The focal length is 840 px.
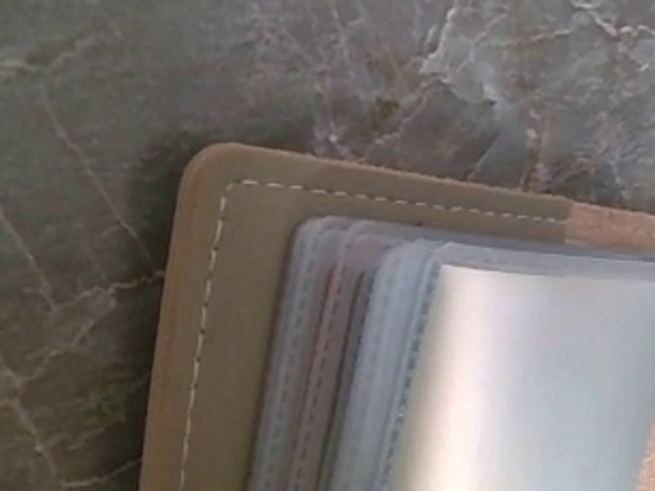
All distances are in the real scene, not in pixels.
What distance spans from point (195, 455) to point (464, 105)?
0.179ft

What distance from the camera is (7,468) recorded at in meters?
0.086

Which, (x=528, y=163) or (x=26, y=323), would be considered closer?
(x=26, y=323)

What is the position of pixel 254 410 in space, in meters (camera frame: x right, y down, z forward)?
(-0.008, 0.019, 0.097)

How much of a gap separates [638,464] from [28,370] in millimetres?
83

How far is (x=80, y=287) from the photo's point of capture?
3.40 inches

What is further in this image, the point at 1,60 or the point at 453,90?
the point at 453,90

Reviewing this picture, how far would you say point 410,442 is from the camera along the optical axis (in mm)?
91

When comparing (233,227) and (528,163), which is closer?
(233,227)

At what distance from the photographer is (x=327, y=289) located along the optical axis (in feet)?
0.307

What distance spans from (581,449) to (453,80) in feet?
0.165

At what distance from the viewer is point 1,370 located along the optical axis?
84 millimetres

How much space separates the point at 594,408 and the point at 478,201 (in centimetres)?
3.1

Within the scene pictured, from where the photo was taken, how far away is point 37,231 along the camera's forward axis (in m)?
0.083

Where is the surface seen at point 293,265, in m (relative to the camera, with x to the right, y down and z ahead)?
(-0.004, 0.002, 0.095)

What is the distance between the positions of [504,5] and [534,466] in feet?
0.190

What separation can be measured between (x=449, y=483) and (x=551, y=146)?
0.050 m

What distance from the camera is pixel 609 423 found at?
110 millimetres

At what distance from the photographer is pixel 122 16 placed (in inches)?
3.30

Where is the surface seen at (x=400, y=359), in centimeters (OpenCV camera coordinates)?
(0.8, 1.2, 8.9)

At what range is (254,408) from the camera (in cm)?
9.7
